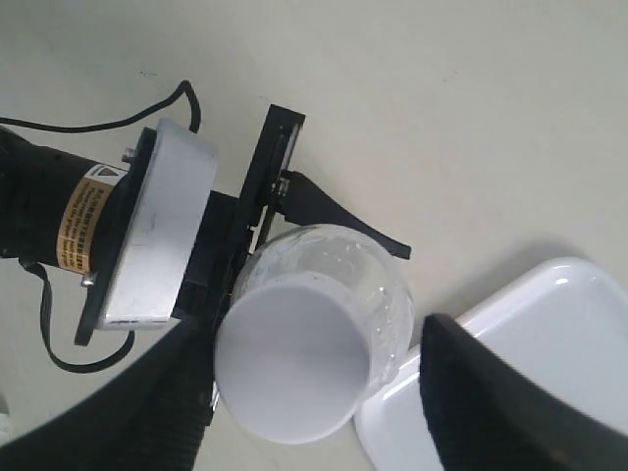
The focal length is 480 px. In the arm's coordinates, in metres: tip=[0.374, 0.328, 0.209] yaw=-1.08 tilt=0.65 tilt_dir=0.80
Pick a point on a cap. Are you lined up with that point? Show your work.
Cap: at (292, 362)
Going straight down, the gripper lands at: (319, 351)
Offset right in the picture: about -0.002 m
Offset up in the picture: about -0.001 m
Picture right, in the arm's axes = (cos(yaw), sin(yaw)) = (cos(-1.08), sin(-1.08)) = (0.471, -0.882)
Picture up, in the arm's axes = (-sin(yaw), cos(yaw)) = (0.882, 0.471)
Move = offset right * picture right + offset up * picture up = -0.002 * (0.471, -0.882) + (-0.001) * (0.882, 0.471) = (-0.002, 0.001) m
Target = tip + move = (0.374, 0.328) + (-0.002, 0.001) = (0.372, 0.329) m
Length of the move = sqrt((-0.002)^2 + 0.001^2) = 0.002 m
Lined up (within 0.02 m)? 0.002 < 0.02, so yes
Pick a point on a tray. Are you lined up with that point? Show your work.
Tray: at (549, 335)
Going straight down, the gripper lands at: (319, 351)
Offset right in the picture: about 0.112 m
Offset up in the picture: about 0.012 m
Picture right, in the arm's axes = (cos(yaw), sin(yaw)) = (cos(-1.08), sin(-1.08)) = (0.471, -0.882)
Picture up, in the arm's axes = (-sin(yaw), cos(yaw)) = (0.882, 0.471)
Move = offset right * picture right + offset up * picture up = 0.112 * (0.471, -0.882) + 0.012 * (0.882, 0.471) = (0.063, -0.093) m
Target = tip + move = (0.374, 0.328) + (0.063, -0.093) = (0.437, 0.235) m
Length of the move = sqrt(0.063^2 + (-0.093)^2) = 0.112 m
Lined up (within 0.02 m)? 0.112 >= 0.02, so no
